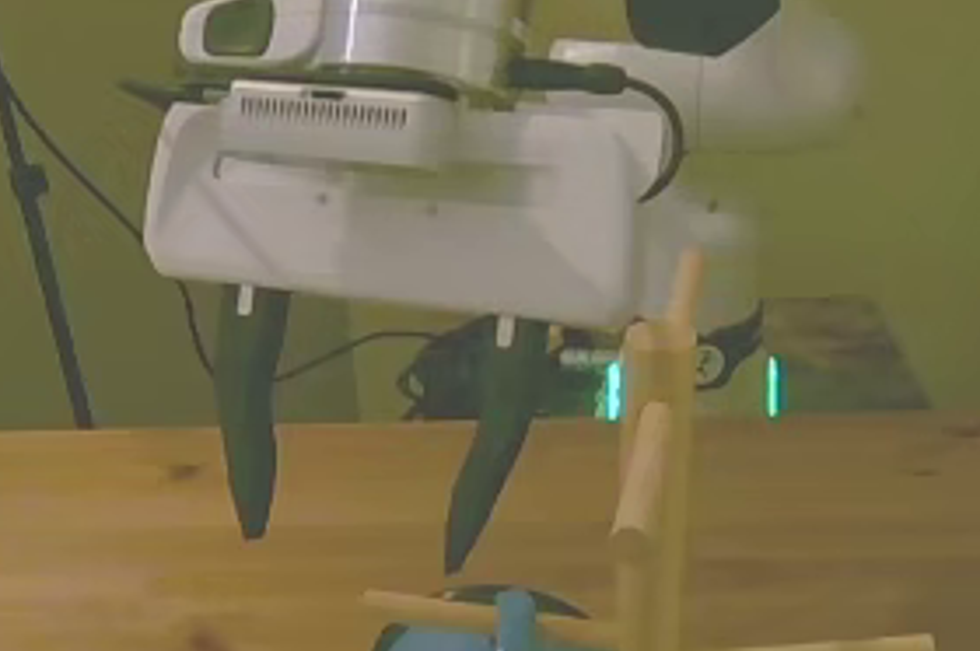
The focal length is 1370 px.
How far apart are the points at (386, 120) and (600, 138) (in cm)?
7.8
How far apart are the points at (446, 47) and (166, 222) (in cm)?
13.5
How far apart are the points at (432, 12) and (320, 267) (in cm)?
10.2
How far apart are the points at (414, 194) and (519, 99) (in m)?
0.051
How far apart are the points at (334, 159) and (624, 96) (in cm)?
11.2
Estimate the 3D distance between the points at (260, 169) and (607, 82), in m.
0.137
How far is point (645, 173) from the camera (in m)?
0.500
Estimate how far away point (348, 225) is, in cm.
52.0
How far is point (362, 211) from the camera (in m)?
0.518
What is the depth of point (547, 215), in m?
0.497
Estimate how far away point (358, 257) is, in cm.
51.9
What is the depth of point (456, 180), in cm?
50.9
